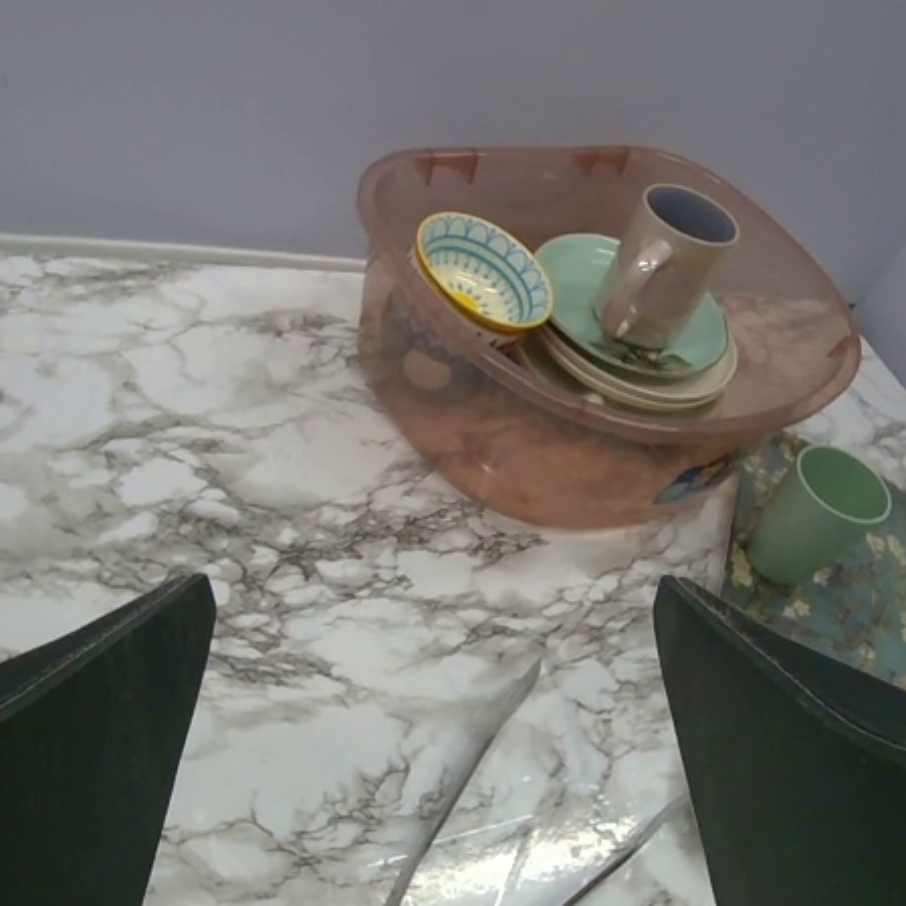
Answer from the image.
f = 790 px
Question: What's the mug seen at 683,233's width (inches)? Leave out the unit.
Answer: 3

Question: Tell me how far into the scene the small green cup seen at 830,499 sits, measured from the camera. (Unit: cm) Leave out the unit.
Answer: 63

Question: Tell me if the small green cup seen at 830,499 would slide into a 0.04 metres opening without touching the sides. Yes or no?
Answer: no

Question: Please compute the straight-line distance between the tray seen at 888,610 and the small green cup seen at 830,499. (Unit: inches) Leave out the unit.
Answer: 5

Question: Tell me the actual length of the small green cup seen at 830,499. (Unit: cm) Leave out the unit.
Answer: 12

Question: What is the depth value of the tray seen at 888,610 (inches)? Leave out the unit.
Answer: 27

